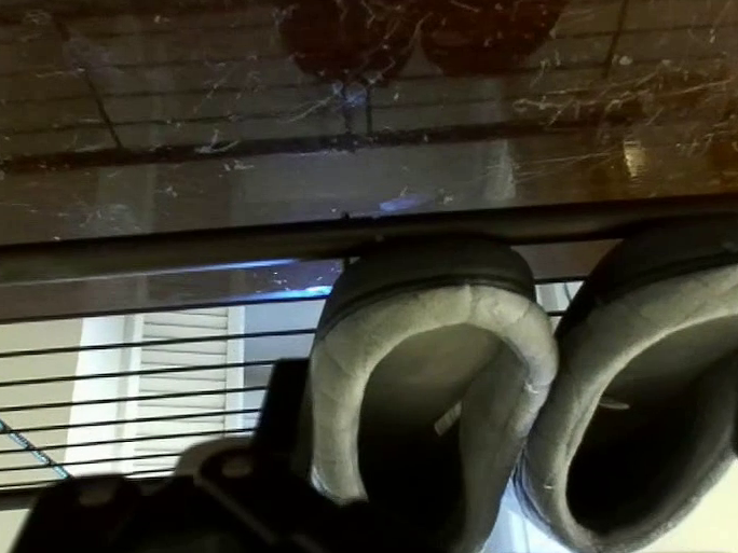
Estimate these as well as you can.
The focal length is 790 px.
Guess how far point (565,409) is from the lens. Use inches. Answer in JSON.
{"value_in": 12.0}
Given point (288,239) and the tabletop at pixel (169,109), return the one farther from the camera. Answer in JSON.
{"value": "tabletop at pixel (169,109)"}
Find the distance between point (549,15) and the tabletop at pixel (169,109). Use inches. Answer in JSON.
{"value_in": 8.3}
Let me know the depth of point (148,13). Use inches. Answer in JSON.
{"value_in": 15.1}
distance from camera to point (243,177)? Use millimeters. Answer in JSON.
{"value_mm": 503}
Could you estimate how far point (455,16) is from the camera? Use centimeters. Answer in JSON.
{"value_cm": 40.0}
